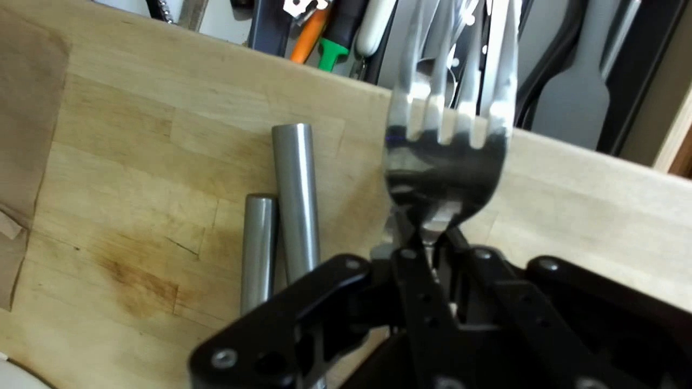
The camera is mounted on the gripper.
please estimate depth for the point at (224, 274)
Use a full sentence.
The estimated depth of the point at (224, 274) from the camera is 0.265 meters.
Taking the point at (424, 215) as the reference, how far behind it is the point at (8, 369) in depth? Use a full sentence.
Behind the point at (424, 215), at a greater camera distance, sits the point at (8, 369), by 0.155 meters.
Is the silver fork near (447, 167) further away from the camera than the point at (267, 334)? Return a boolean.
true
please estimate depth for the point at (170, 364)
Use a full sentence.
The point at (170, 364) appears at a camera distance of 0.290 meters.
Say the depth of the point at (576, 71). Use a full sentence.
From the viewpoint of this photo, the point at (576, 71) is 0.343 meters away.
